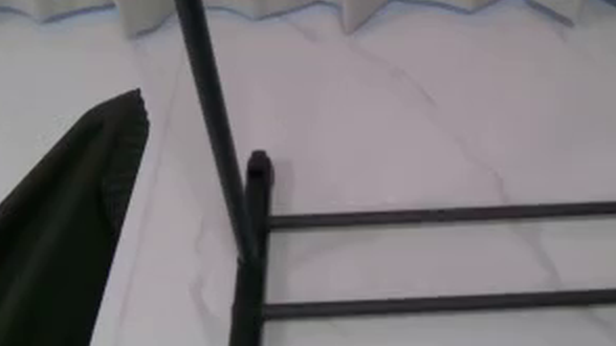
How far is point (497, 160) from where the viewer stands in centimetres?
103.6

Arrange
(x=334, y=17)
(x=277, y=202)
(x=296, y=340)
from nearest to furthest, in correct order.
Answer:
(x=296, y=340)
(x=277, y=202)
(x=334, y=17)

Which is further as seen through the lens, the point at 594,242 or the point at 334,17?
the point at 334,17

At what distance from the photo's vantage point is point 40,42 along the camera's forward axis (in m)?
1.31

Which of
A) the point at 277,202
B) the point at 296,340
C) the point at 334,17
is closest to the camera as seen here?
the point at 296,340

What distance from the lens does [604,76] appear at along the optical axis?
115.6 cm

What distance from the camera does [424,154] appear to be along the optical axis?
1.06 m

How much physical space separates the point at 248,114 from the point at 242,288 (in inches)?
14.56

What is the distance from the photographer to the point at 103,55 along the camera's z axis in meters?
1.27

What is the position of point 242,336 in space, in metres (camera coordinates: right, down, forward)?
(-0.077, 0.190, 0.816)

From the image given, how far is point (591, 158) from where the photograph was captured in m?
1.03

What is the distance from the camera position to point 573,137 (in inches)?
41.75

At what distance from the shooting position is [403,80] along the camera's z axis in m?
1.18

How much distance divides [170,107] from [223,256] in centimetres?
32.9

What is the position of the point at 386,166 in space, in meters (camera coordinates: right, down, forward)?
(0.119, -0.011, 1.044)

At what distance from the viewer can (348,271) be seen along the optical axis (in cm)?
92.0

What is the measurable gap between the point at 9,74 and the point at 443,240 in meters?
0.83

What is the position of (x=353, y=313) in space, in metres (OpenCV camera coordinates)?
(0.056, 0.175, 0.868)

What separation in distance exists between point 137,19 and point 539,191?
0.79 meters

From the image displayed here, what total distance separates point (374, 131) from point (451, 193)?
6.86 inches

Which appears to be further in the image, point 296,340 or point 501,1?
point 501,1

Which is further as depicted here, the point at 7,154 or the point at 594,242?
the point at 7,154

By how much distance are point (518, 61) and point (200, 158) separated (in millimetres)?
585
